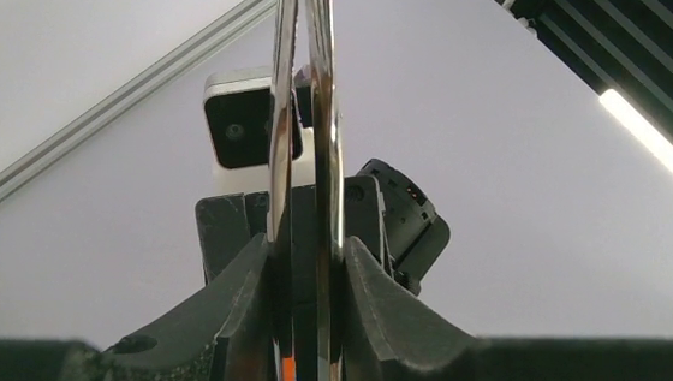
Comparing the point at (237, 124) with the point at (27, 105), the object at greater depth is the point at (27, 105).
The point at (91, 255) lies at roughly 756 millimeters from the camera.
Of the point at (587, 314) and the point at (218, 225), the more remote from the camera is the point at (587, 314).
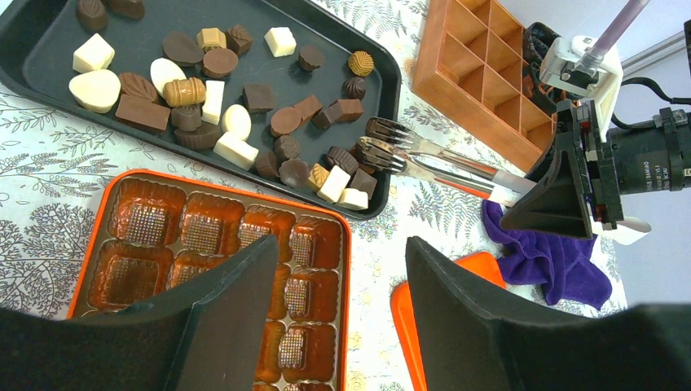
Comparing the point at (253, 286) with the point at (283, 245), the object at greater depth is the point at (283, 245).
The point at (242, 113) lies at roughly 329 millimeters from the camera.
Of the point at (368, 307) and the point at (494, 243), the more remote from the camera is the point at (494, 243).
